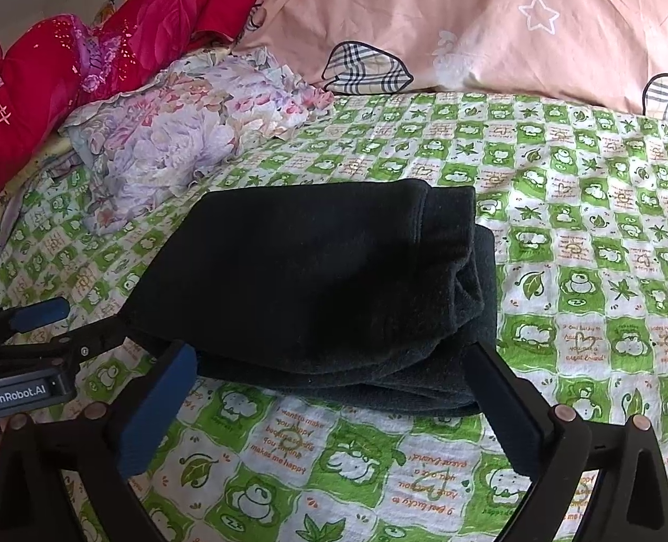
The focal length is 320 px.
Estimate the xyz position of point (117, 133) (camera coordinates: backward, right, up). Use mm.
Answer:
(-393, -346, 212)

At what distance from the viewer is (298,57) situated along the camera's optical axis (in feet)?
1.766

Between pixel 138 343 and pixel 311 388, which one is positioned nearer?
pixel 311 388

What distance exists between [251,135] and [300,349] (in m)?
0.429

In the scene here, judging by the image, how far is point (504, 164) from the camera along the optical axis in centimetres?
31.2

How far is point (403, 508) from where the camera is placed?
12.3 cm

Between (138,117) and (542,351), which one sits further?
(138,117)

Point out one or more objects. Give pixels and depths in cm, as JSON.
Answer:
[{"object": "pants", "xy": [311, 271], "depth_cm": 18.4}]

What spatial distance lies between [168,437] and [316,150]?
1.260ft

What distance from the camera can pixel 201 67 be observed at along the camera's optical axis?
520 mm

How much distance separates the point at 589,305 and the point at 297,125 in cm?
49.8

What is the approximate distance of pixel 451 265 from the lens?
13.5cm

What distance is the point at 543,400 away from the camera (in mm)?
71

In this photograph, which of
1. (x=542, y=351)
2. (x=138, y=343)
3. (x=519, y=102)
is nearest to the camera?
(x=542, y=351)

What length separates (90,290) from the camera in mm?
299

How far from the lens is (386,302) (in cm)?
14.6

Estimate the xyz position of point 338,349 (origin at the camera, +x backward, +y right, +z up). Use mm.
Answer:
(-147, 2, -36)

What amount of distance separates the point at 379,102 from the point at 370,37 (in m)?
0.118
